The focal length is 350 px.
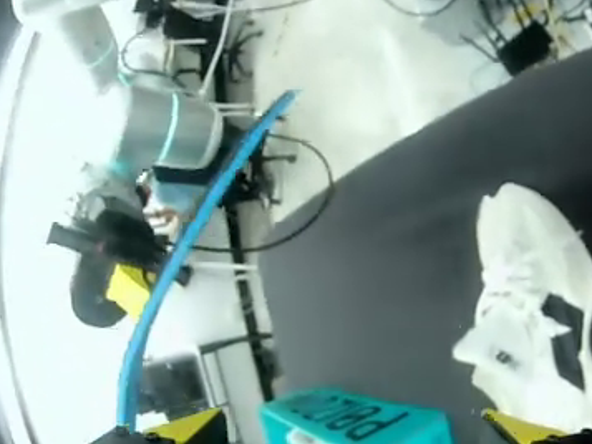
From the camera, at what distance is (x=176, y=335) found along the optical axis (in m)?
2.854

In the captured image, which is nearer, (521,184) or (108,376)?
(521,184)

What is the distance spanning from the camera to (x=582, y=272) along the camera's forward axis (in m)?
0.235

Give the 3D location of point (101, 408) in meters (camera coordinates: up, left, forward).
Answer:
(-1.486, 1.776, 2.399)

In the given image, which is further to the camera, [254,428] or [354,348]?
[254,428]

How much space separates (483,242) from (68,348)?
3217 millimetres

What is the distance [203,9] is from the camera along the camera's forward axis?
3.243 meters

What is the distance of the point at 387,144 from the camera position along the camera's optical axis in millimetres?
1537

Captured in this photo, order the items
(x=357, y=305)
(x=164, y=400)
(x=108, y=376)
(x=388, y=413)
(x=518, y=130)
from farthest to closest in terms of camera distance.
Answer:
(x=108, y=376)
(x=164, y=400)
(x=357, y=305)
(x=388, y=413)
(x=518, y=130)

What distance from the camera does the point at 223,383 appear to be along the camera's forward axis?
112.82 inches

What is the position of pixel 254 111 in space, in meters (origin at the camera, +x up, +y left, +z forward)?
(0.965, 0.380, 2.951)

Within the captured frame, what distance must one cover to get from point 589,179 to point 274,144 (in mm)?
2437

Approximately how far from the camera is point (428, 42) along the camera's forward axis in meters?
1.275

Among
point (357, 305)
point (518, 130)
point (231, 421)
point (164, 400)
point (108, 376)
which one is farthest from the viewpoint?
point (231, 421)

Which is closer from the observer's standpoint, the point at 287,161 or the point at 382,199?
the point at 382,199

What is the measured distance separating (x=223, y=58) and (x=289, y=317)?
10.358 ft

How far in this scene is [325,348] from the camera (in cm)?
69.5

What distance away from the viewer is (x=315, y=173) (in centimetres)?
209.9

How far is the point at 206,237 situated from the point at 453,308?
9.943ft

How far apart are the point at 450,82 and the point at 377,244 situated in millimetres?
991

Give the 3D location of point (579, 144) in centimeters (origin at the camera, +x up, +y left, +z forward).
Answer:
(9.1, -26.6, 25.4)

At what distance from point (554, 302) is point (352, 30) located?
1.890m

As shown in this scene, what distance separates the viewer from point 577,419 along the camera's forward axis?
7.48 inches
